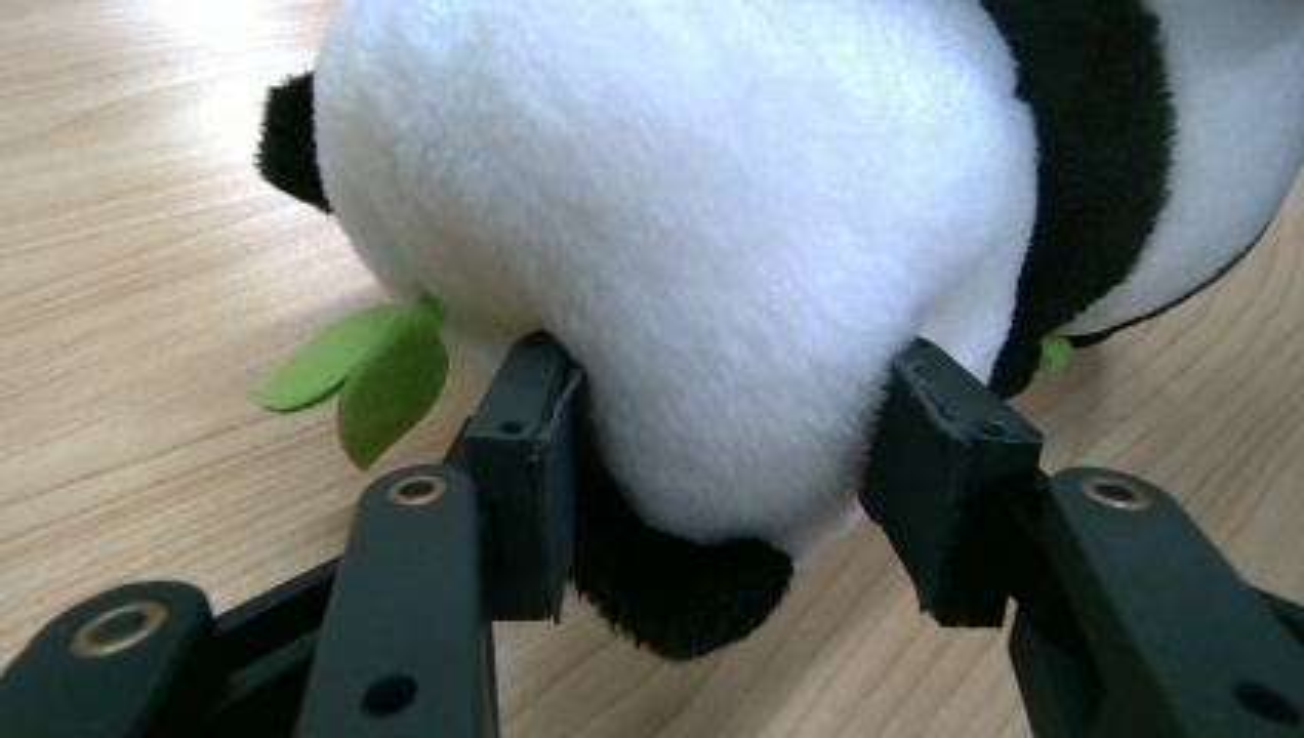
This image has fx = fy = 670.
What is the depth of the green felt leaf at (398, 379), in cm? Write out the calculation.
Real size ≈ 2.4 cm
Edge pixels: (345, 447), (437, 332)
Size in the image = √((437 − 345)² + (447 − 332)²) = 147 px
Distance from the camera = focal length × real size ÷ size in the image = 670 × 2.4 ÷ 147 = 10.9 cm
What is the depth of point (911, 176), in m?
0.095
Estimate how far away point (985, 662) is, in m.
0.148
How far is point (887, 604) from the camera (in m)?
0.152
